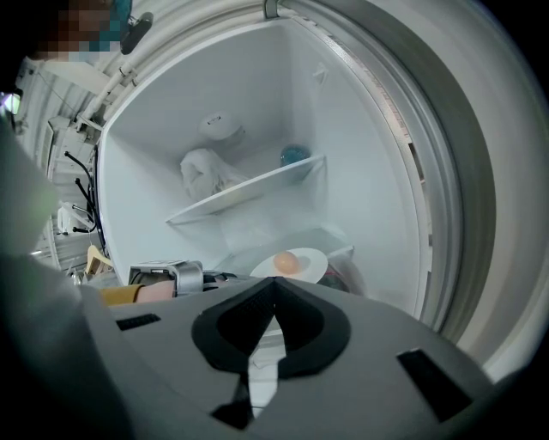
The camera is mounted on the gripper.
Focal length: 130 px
The smooth tan egg located at (286,262) lies at roughly 22.6 centimeters from the camera.
From where the picture was taken, the crumpled white plastic bag located at (206,172) is about 35.6 centimeters away.
Between the surface at (157,172) and the surface at (165,282), the one that lies farther from the camera is the surface at (157,172).
Seen from the camera, the surface at (233,209) lies at a depth of 53.7 centimeters.
The estimated depth of the surface at (183,252) from the camera is 30.6 centimeters.
The camera's distance to the surface at (179,125) comes out to 23.9 centimeters.
